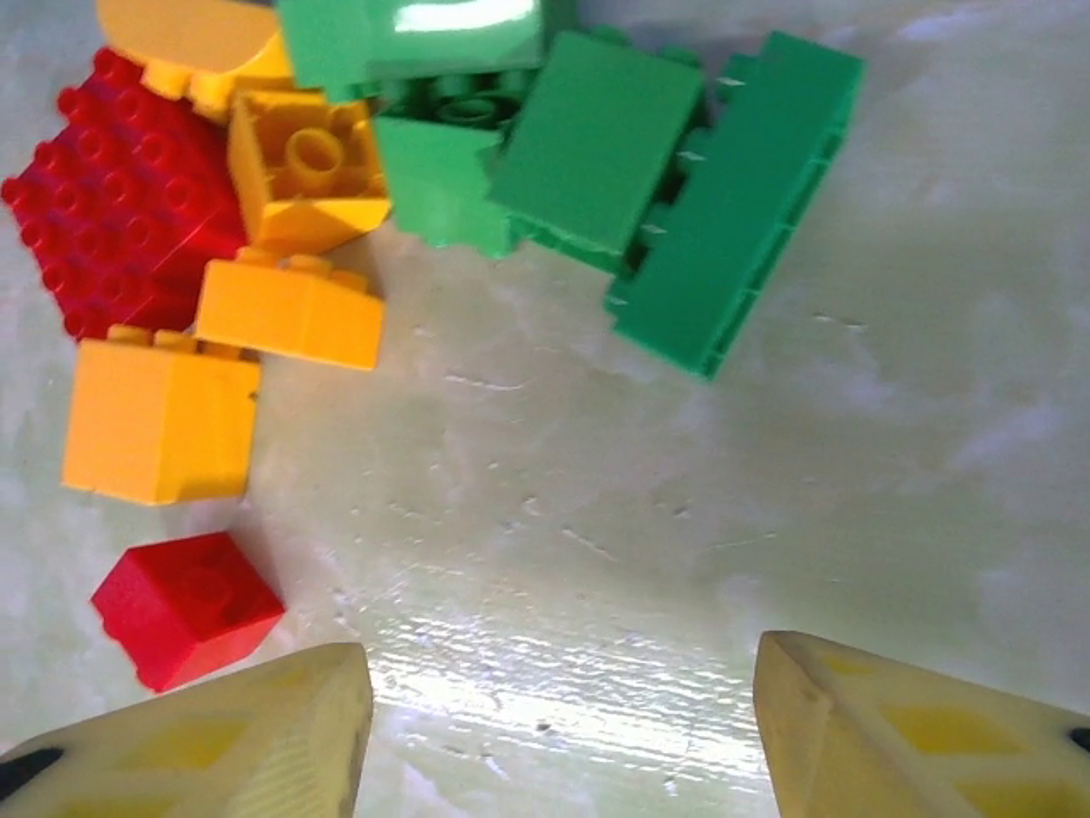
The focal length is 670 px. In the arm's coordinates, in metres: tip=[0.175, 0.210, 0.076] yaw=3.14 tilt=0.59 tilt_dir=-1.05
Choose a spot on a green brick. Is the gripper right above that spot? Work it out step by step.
Green brick: pixel (440, 135)
Where the gripper would land: (650, 582)
Gap right in the image ≈ -0.036 m
Gap up in the image ≈ 0.100 m
Image right, in the arm's axes = (cos(yaw), sin(yaw)) = (cos(3.14), sin(3.14)) = (-1.000, 0.002)
Image up, in the arm's axes = (-sin(yaw), cos(yaw)) = (-0.002, -1.000)
Move = gap right × image right + gap up × image up = -0.036 × (-1.000, 0.002) + 0.100 × (-0.002, -1.000) = (0.036, -0.100) m
Goal = tip + move = (0.175, 0.210) + (0.036, -0.100) = (0.211, 0.110) m
Distance to move = √(0.036² + (-0.100)²) = 0.106 m
Lined up (within 0.02 m)? 0.106 ≥ 0.02, so no
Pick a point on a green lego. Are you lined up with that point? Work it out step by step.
Green lego: pixel (717, 242)
Where the gripper would land: (650, 582)
Gap right in the image ≈ 0.021 m
Gap up in the image ≈ 0.069 m
Image right, in the arm's axes = (cos(yaw), sin(yaw)) = (cos(3.14), sin(3.14)) = (-1.000, 0.002)
Image up, in the arm's axes = (-sin(yaw), cos(yaw)) = (-0.002, -1.000)
Move = gap right × image right + gap up × image up = 0.021 × (-1.000, 0.002) + 0.069 × (-0.002, -1.000) = (-0.021, -0.069) m
Goal = tip + move = (0.175, 0.210) + (-0.021, -0.069) = (0.154, 0.141) m
Distance to move = √((-0.021)² + (-0.069)²) = 0.072 m
Lined up (within 0.02 m)? 0.072 ≥ 0.02, so no
